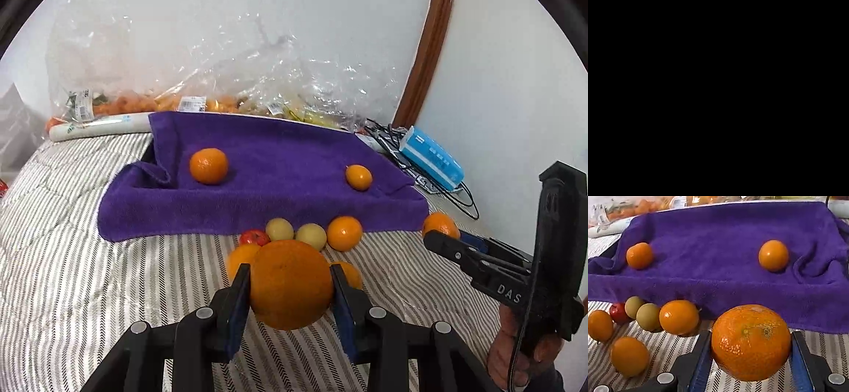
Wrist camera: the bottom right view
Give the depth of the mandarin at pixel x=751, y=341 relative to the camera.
Around 100 millimetres.

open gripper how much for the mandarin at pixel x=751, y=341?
I'd say 41 millimetres.

